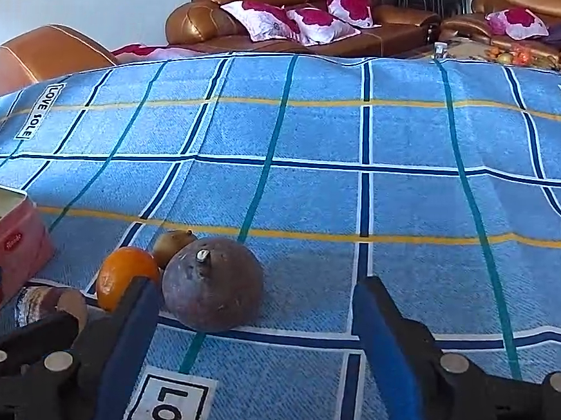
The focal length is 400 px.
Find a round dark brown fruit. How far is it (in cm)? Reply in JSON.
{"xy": [214, 278], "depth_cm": 17.1}
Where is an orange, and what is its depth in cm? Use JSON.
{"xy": [128, 264], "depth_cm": 20.1}
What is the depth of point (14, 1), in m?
1.814
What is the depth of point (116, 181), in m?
0.330
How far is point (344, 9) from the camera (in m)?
2.712
